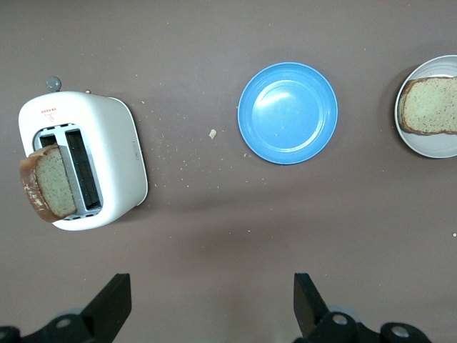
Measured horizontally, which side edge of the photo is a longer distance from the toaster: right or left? right
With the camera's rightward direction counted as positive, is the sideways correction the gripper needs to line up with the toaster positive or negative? negative
